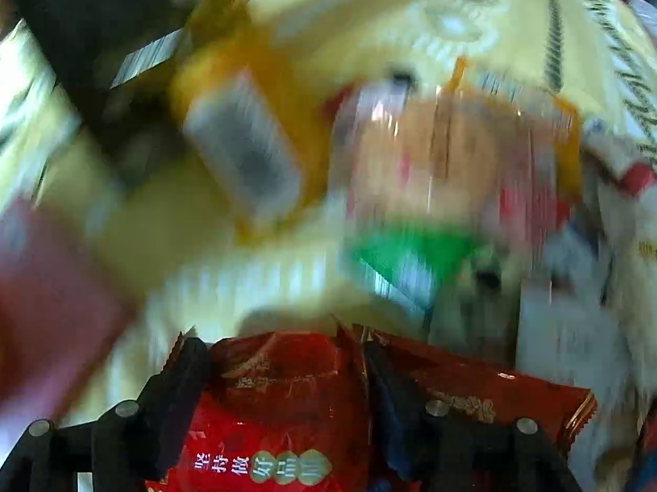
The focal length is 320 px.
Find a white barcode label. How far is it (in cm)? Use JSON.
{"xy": [231, 125], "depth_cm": 9.4}
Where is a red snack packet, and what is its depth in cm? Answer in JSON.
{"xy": [274, 457], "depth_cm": 7.7}
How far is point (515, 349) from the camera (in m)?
0.100
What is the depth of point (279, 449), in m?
0.078
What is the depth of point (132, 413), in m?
0.066
